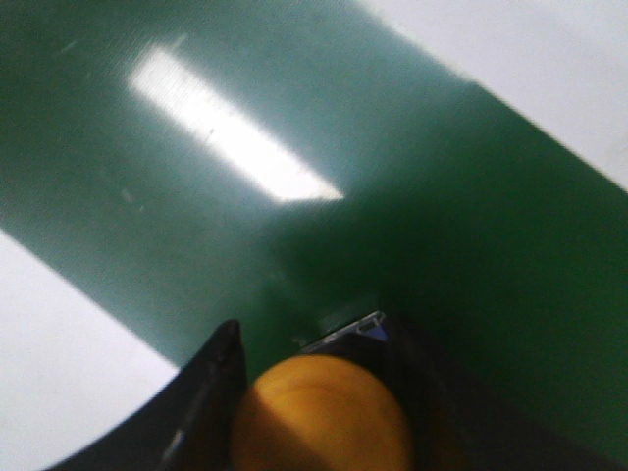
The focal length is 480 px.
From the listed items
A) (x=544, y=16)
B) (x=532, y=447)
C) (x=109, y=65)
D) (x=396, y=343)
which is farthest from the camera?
(x=544, y=16)

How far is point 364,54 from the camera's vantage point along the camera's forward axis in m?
0.174

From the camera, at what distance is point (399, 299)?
18.0 centimetres

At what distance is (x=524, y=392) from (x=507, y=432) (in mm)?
125

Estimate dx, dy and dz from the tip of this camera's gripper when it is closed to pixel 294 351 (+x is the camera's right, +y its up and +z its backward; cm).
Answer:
(-0.9, -1.7, -6.8)

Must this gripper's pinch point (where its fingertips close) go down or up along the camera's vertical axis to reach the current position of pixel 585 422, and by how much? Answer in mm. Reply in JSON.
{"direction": "down", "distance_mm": 40}

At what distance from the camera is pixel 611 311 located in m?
0.175

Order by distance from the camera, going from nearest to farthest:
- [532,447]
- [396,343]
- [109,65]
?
1. [532,447]
2. [396,343]
3. [109,65]

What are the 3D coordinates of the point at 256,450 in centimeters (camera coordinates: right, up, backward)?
(-0.9, -3.9, -8.4)

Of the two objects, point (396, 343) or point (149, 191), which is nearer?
point (396, 343)

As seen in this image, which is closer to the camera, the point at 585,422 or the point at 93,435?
the point at 585,422

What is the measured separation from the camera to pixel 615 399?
0.575ft

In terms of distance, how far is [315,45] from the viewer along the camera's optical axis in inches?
6.79

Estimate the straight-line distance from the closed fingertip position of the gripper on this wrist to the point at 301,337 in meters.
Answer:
0.070

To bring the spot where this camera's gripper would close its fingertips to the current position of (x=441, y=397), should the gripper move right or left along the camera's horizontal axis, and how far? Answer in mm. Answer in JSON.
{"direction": "right", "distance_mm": 18}

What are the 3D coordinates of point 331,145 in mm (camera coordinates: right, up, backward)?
(7, 29, -176)

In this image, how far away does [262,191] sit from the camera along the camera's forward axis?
0.180 metres

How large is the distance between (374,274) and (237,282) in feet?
0.172

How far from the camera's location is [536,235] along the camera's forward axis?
0.176 meters

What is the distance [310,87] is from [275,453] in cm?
12.7

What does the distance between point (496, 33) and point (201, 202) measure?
16.5 cm

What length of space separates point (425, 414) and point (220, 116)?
128 mm

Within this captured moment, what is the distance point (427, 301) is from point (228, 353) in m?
0.102

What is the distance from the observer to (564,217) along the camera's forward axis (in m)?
0.175

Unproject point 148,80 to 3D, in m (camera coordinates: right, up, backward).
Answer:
(-0.059, 0.052, -0.176)

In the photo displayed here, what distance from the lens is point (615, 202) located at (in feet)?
0.574

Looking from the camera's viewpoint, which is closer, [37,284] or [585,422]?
[585,422]
